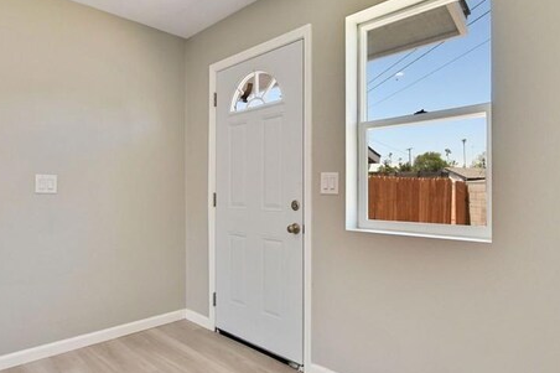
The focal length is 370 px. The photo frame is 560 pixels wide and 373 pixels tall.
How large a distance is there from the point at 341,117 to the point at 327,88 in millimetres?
205

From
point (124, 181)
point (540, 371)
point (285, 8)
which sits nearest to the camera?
point (540, 371)

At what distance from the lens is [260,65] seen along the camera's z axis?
259 cm

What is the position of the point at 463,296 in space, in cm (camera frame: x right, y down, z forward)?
(83, 50, 164)

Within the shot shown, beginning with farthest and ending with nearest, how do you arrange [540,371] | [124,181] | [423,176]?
[124,181], [423,176], [540,371]

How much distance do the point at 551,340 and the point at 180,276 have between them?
8.75 ft

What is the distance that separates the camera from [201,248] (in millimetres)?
3119

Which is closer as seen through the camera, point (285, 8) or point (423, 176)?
point (423, 176)

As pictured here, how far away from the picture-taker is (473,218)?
172 centimetres

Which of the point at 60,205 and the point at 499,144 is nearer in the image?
the point at 499,144

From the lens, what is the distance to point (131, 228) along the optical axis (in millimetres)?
2967

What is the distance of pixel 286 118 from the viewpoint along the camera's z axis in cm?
240

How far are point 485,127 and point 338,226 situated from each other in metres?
0.90

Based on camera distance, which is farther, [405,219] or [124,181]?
[124,181]

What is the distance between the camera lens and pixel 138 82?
3.01 m

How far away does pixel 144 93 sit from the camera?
305 centimetres

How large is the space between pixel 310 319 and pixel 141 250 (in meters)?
1.55

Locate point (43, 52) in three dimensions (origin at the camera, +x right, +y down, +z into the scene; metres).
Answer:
(-1.60, -0.91, 2.53)

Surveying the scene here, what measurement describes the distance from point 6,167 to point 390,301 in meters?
2.46

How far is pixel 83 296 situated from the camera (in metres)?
2.70

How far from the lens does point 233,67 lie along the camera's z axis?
9.25 feet

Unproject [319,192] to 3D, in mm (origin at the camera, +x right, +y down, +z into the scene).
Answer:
(236, 38, 2213)

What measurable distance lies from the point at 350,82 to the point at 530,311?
55.4 inches
